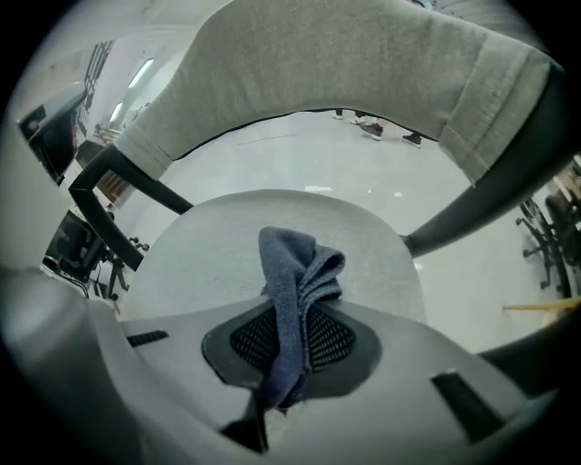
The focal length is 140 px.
### For this image, determine the depth of the surface at (298,153). Answer in a sentence.
That's 1.27 m.

### For this image, determine the depth of the surface at (173,196). Answer in a sentence.
That's 0.24 m.

### For this image, determine the depth of the surface at (316,151). Answer in a sentence.
That's 1.24 m.

